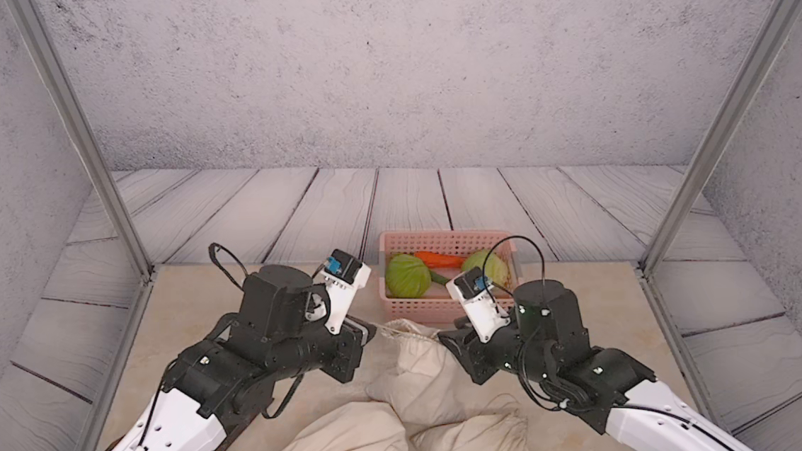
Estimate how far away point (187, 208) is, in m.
1.155
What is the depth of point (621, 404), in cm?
52.7
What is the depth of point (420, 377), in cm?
80.2
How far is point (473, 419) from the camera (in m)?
0.867
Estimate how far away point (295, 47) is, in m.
0.908
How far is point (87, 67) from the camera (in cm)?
92.4
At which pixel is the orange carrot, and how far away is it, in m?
(430, 258), 1.231 m
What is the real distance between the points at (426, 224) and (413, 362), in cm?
48.1
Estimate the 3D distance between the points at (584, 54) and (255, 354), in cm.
77.8
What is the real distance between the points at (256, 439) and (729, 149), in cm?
102.8
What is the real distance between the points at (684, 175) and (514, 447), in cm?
68.3
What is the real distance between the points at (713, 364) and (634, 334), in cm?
15.3
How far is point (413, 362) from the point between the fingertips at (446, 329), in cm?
6.9
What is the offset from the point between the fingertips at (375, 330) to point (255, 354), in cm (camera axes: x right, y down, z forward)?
-12.2, 1.4, -18.4
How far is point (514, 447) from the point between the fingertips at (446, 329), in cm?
22.4
